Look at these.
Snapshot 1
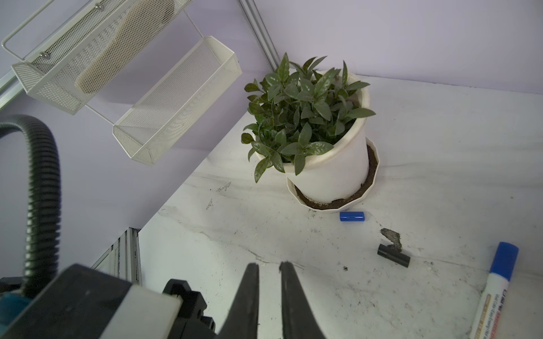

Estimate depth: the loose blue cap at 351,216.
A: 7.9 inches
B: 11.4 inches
B
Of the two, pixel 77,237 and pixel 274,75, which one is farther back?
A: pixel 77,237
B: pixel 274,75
A
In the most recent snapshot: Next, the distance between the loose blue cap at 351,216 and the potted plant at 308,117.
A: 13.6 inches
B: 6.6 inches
B
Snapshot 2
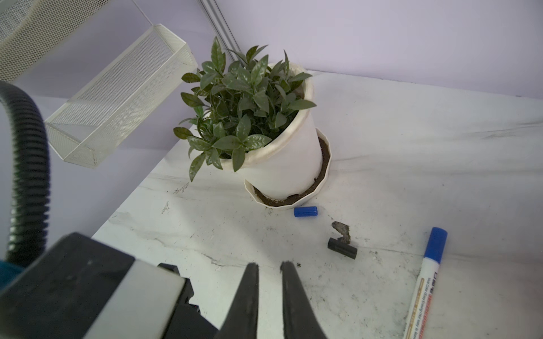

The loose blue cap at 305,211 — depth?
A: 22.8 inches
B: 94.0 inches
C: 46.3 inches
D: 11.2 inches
D
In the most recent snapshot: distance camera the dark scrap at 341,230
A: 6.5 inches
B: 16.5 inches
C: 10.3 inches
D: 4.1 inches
C
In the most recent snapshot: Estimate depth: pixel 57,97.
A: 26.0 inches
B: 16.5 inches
B
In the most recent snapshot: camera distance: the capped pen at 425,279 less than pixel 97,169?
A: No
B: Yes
B
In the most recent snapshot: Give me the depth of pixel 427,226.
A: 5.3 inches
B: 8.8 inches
B
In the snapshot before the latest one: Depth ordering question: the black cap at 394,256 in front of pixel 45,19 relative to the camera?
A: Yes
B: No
A
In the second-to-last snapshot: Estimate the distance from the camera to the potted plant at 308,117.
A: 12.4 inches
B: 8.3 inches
B
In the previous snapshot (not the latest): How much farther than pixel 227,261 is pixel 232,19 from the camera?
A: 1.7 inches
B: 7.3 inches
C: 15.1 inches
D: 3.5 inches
B
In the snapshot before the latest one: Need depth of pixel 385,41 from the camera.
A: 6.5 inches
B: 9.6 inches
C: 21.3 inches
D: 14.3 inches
D
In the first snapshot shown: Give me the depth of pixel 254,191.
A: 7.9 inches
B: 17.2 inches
B
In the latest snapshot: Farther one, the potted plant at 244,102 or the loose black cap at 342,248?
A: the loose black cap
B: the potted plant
A
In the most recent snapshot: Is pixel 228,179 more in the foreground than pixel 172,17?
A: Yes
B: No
A
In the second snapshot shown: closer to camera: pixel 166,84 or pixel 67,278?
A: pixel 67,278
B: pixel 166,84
A
